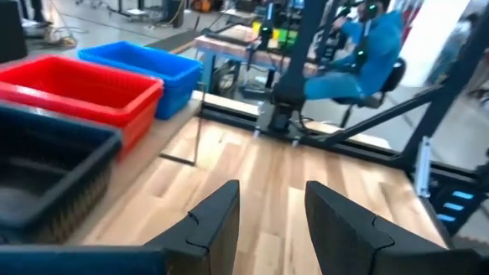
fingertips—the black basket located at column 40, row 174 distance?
Something like 25.9 centimetres.
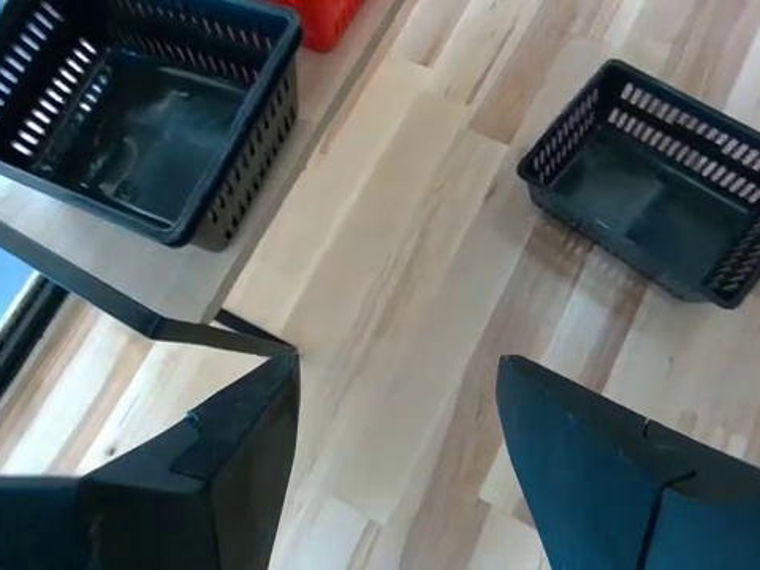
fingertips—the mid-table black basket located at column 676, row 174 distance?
Something like 36.5 centimetres.
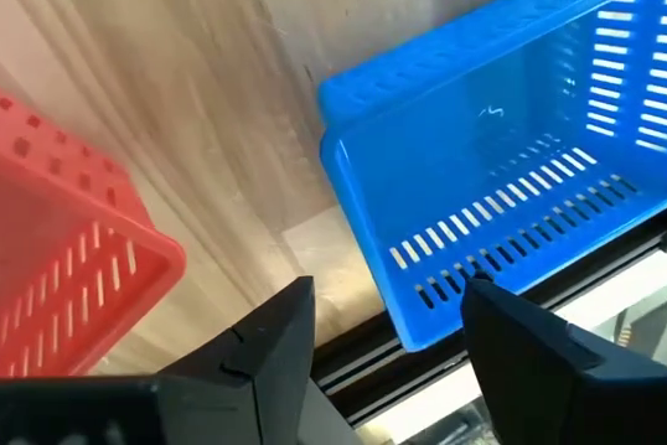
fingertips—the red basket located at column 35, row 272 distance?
Something like 13.2 centimetres.
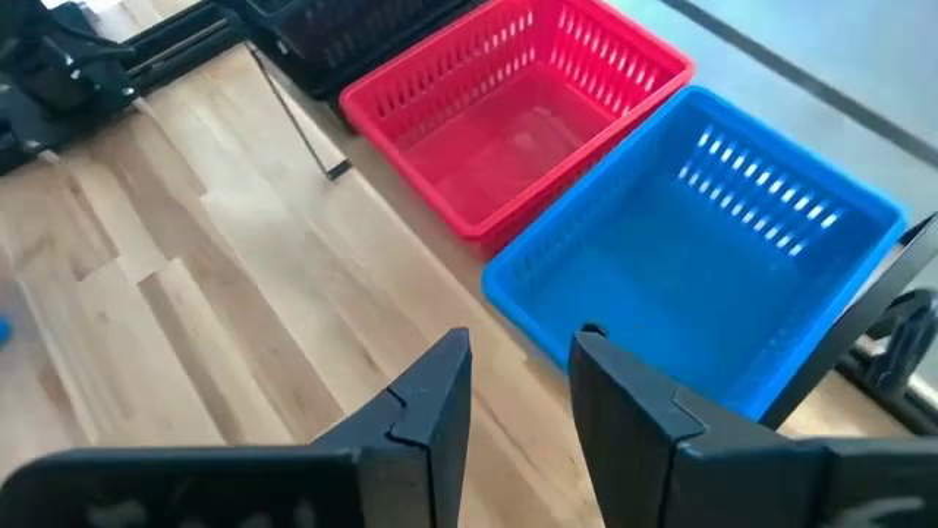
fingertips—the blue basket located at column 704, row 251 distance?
Something like 20.0 centimetres.
